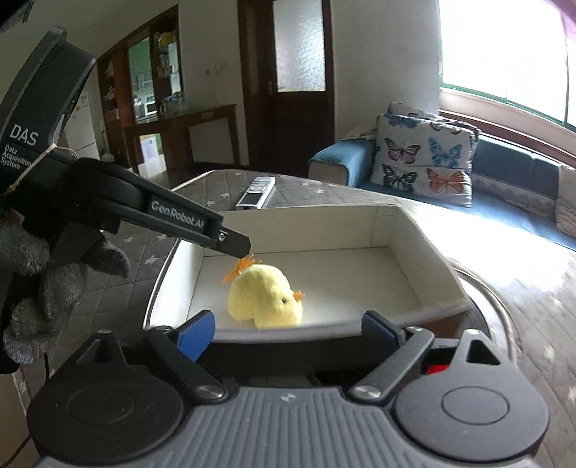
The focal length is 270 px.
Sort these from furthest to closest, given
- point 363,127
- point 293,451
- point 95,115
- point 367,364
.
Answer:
point 95,115 > point 363,127 > point 367,364 > point 293,451

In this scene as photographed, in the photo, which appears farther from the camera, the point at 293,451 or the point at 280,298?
the point at 280,298

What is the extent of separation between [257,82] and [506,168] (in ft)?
6.968

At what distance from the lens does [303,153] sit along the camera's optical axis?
225.6cm

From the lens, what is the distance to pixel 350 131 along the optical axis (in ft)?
5.962

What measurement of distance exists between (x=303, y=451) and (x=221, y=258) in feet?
1.103

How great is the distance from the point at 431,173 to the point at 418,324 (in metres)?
1.404

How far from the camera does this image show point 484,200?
1.277 metres

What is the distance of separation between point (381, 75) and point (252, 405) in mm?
2010

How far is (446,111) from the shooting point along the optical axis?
175.3 cm

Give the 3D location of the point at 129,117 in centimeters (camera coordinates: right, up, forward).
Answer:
(-249.3, 208.0, 332.0)

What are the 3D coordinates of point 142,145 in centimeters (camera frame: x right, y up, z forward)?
(-225.0, 160.1, 348.0)

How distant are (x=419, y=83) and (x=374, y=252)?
1716 mm

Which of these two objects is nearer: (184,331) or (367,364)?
(184,331)

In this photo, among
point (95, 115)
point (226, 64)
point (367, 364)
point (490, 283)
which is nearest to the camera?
point (367, 364)

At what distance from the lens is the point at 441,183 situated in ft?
4.169

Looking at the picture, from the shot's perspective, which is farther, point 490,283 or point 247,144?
point 247,144

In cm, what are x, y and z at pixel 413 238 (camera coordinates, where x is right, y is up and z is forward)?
(15.2, 1.3, 30.1)

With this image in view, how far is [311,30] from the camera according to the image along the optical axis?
1.740 meters

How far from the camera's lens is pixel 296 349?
18.7 cm

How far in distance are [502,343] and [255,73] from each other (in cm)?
251.7

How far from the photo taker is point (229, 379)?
21.9 cm

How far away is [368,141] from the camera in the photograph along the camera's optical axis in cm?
149.7
